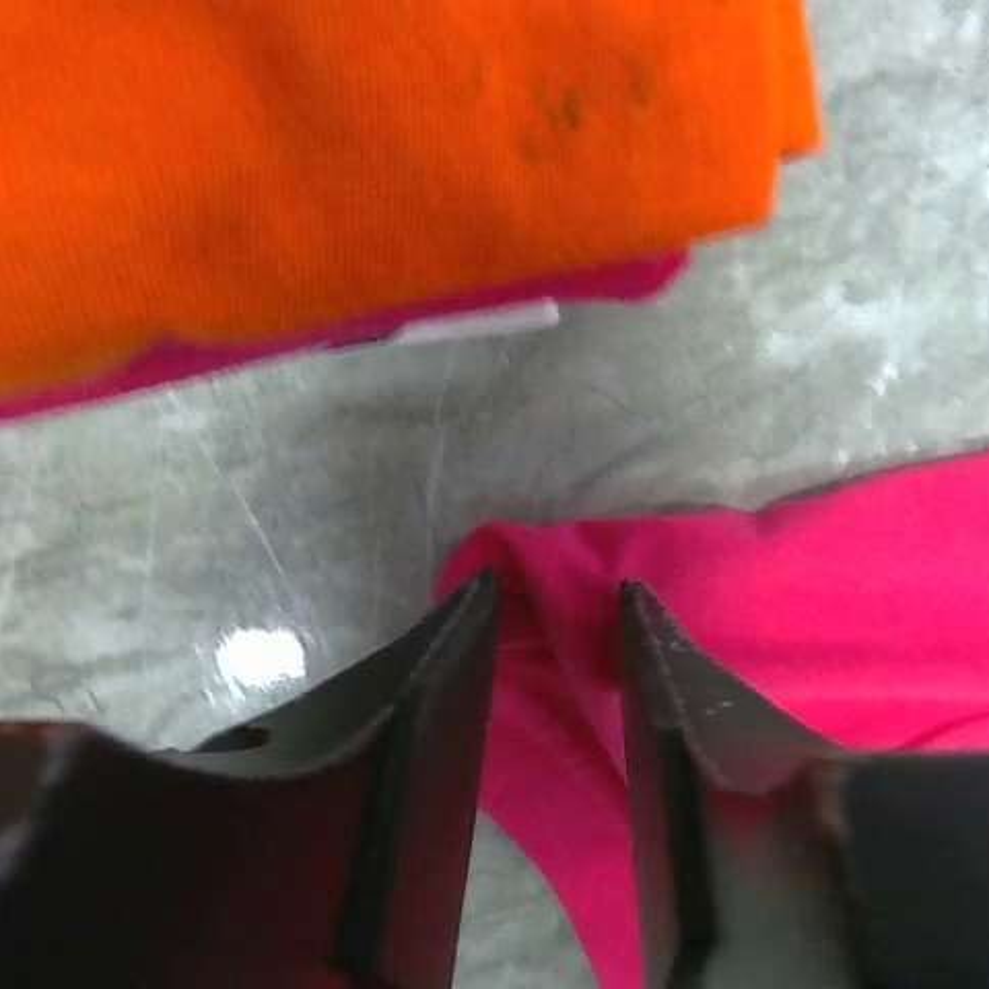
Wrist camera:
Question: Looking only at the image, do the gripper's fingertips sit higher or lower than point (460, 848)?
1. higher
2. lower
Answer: 1. higher

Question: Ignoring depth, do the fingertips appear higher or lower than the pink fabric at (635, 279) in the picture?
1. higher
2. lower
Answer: 2. lower

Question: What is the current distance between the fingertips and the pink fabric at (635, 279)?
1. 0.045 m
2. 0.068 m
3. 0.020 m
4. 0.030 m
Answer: 2. 0.068 m

